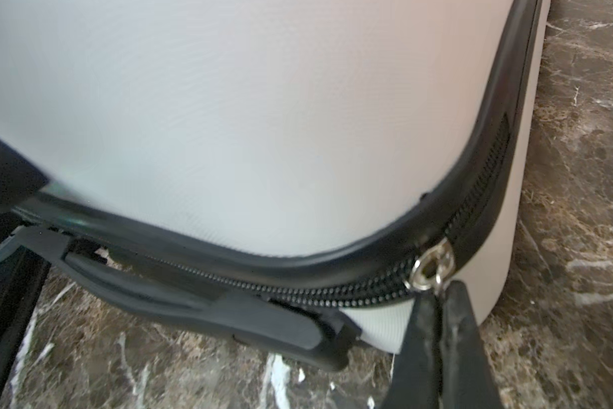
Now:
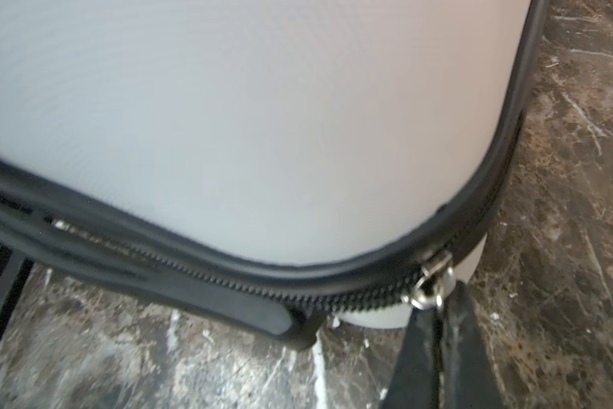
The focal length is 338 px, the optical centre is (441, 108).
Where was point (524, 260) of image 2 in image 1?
hidden
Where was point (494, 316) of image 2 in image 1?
hidden
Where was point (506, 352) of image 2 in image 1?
hidden
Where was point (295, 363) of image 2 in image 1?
out of view
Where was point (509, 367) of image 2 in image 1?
hidden
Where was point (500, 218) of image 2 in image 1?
hidden
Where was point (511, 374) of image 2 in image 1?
hidden
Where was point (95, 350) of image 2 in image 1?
out of view
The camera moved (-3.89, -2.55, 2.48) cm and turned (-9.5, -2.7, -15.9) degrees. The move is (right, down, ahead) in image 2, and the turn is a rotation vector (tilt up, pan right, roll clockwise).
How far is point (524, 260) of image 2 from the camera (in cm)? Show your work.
Match in image 1: hidden, so can't triangulate
Depth by eye ≈ 18.6 cm
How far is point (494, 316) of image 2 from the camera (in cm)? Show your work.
Match in image 1: hidden, so can't triangulate
Depth by eye ≈ 16.9 cm
